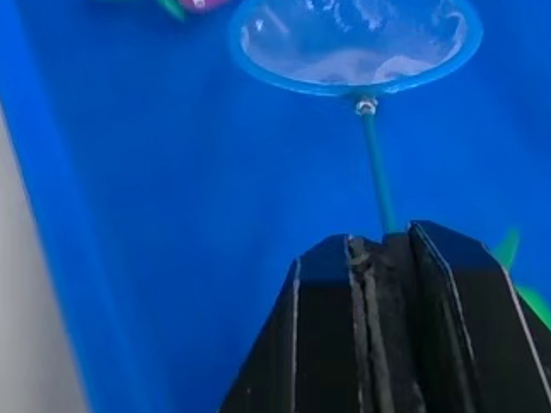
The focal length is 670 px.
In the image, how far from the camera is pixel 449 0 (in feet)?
0.682

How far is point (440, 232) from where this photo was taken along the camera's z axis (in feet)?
0.278

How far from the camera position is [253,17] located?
0.680 ft

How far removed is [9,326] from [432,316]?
170mm

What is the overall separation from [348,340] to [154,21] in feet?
0.679

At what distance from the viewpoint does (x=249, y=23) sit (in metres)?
0.206

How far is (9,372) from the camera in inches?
8.00

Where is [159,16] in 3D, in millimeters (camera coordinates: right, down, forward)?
(-42, -70, 250)

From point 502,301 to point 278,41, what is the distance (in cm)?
15.0

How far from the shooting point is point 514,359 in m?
0.062

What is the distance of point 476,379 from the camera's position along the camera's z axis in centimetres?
6.0

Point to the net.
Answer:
[352,28]

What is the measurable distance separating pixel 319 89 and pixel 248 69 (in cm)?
2.3

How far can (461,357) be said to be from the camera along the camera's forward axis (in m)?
0.063

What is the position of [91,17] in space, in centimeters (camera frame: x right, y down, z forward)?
(-6.6, -6.8, 24.9)
